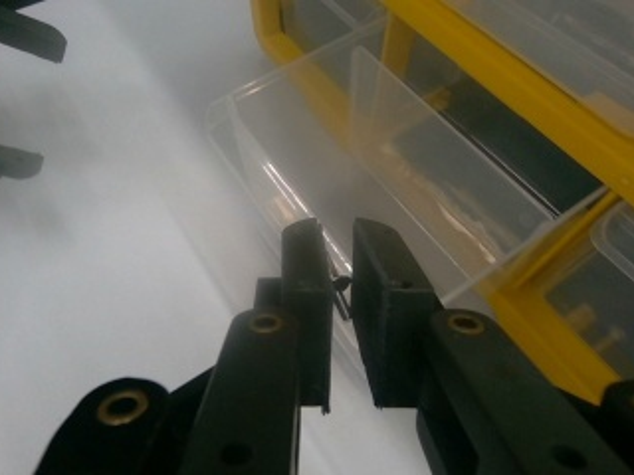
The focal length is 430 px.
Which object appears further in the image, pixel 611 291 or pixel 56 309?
pixel 56 309

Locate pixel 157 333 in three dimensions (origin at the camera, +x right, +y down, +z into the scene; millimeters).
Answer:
(-88, 53, 233)

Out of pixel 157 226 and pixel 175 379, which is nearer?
pixel 175 379

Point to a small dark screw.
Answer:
(337, 287)

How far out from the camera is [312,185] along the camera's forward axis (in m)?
0.279

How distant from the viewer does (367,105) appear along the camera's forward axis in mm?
219

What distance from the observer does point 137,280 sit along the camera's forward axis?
9.76 inches

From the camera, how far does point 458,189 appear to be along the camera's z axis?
200 millimetres

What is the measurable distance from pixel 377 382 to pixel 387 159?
17.5 centimetres

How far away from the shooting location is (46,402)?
21.4cm

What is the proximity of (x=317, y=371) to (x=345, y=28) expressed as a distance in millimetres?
214

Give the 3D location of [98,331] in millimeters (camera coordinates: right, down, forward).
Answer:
(-122, 52, 233)

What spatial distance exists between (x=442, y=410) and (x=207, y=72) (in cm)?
31.9

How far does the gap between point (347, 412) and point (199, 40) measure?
30.2 cm

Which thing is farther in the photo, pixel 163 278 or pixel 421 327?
pixel 163 278

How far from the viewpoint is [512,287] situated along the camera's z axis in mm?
217

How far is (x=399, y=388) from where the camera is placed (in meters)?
0.081

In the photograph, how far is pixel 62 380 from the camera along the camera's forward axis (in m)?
0.220
